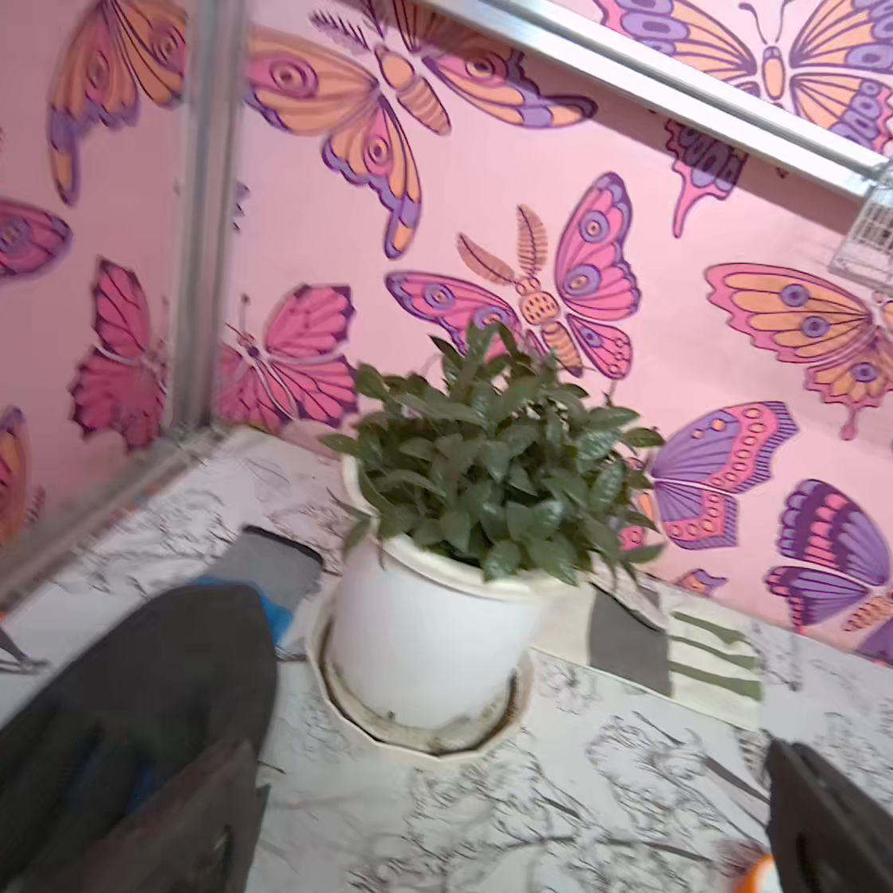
### Before grasping the potted plant, should you move the gripper right? True or false?
False

### Operator question: is the black glove on the right of the gripper? True or false?
False

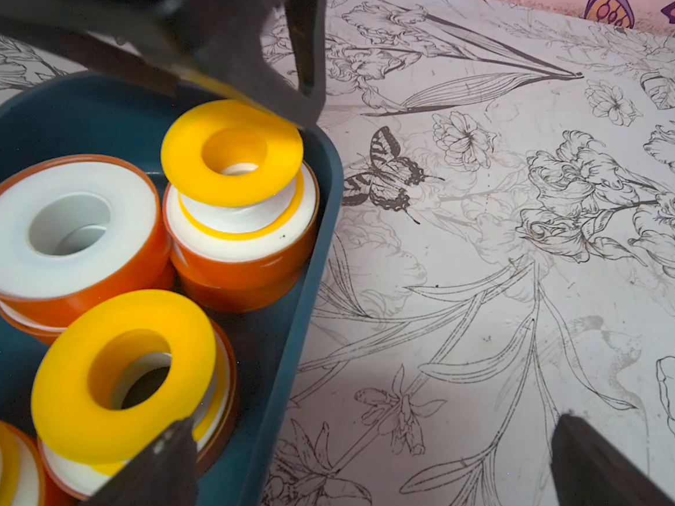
### Before grasping the orange roll at pixel 246,268, should you move the gripper right? True or false?
False

